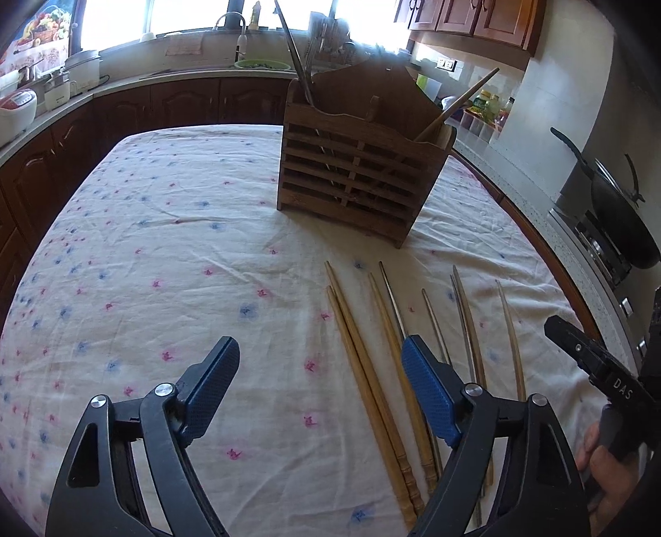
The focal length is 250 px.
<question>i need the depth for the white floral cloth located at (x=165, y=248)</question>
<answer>19.9 centimetres</answer>
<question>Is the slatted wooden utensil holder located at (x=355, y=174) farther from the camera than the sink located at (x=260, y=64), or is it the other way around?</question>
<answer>the sink</answer>
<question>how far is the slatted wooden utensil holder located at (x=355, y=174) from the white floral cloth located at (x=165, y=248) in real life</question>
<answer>18.4 centimetres</answer>
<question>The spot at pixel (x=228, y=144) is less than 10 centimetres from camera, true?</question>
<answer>no</answer>
